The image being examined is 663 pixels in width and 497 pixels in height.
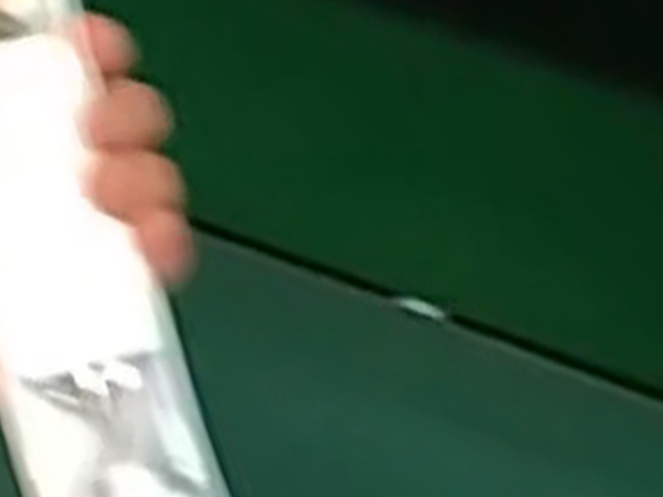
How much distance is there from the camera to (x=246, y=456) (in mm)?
692

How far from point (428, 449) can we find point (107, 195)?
31.3cm

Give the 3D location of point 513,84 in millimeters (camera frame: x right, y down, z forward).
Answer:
(82, -74, 798)

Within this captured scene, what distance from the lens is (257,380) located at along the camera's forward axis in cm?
69.9

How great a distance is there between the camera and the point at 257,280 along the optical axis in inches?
27.90

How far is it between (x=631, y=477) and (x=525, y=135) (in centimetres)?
16.9

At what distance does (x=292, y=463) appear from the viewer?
0.694m

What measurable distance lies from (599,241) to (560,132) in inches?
2.02

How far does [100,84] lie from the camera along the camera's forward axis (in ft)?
1.393

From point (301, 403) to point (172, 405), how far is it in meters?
0.274

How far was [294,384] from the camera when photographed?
2.304 feet

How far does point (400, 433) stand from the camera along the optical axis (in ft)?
2.305

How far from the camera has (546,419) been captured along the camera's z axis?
710 mm

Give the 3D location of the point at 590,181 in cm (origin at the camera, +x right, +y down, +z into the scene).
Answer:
(11.4, -3.0, 78.8)

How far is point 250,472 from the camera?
69.1 cm

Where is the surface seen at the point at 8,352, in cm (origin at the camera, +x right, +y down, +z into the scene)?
(-7.8, 2.5, 41.5)

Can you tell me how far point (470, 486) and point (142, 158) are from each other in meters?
0.318

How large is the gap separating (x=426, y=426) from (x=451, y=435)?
0.035 feet
